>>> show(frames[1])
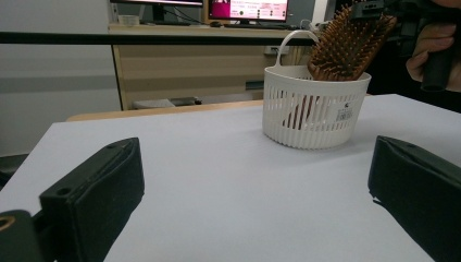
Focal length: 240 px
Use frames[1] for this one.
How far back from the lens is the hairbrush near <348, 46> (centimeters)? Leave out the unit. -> 33.1
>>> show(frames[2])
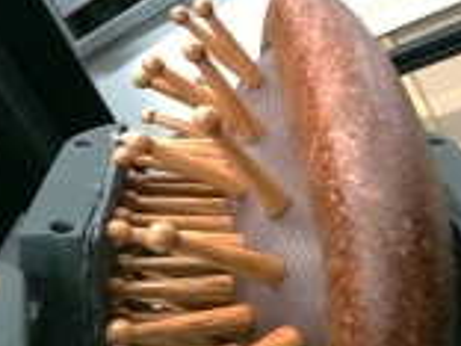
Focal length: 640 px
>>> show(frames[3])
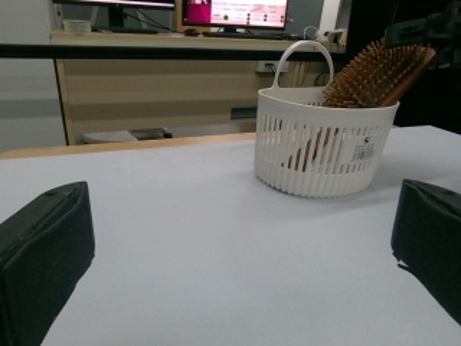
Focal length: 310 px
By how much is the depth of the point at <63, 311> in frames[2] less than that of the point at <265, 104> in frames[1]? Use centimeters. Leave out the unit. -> 27.7
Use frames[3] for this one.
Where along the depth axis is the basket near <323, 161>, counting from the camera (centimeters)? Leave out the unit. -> 32.3
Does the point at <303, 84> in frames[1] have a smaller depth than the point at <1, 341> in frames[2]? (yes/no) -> no
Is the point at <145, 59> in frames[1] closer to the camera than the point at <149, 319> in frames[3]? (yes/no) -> no
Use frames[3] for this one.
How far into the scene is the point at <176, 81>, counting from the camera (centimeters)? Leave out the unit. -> 143.6
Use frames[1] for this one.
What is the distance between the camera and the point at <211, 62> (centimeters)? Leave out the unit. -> 146.8
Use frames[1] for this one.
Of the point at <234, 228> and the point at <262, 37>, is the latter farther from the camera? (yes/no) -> yes
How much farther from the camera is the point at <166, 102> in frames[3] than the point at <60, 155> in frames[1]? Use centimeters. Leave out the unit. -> 116.5
